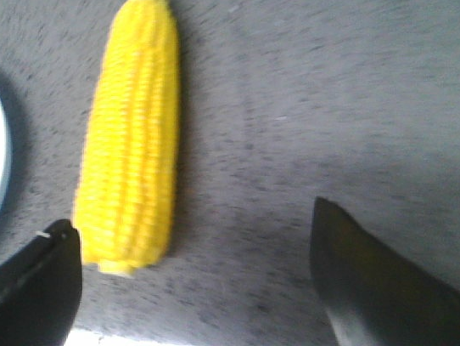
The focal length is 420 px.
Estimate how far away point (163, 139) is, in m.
0.221
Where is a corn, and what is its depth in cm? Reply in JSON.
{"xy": [123, 205], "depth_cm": 20.1}
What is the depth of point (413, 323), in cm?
6.8
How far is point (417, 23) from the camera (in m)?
0.262
